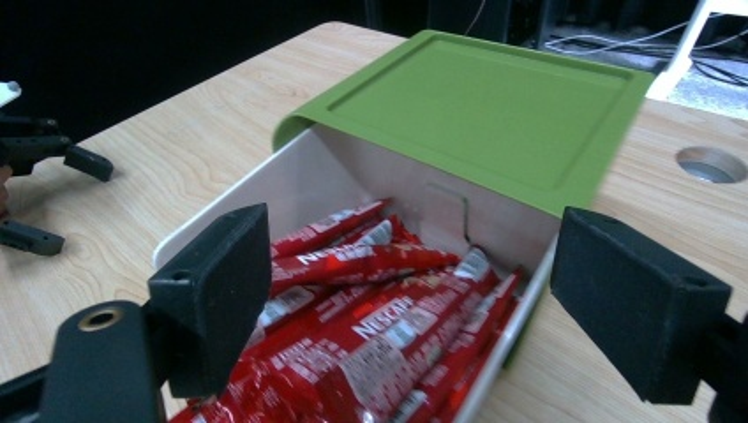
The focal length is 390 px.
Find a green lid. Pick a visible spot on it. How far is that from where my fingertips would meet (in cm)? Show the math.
Where the fingertips would meet: at (403, 233), depth: about 11.2 cm
Green lid: at (510, 115), depth: about 18.0 cm
Ahead = object depth - fingertip depth = 18.0 - 11.2 = 6.8 cm
Right of the fingertips: about 5.6 cm
Down from the fingertips: about -5.2 cm
Total distance = sqrt(ahead^2 + right^2 + down^2) = sqrt(6.8^2 + 5.6^2 + (-5.2)^2) = 10.2 cm
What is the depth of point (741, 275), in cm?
24.8
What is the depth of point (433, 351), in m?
0.150
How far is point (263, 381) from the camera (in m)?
0.130
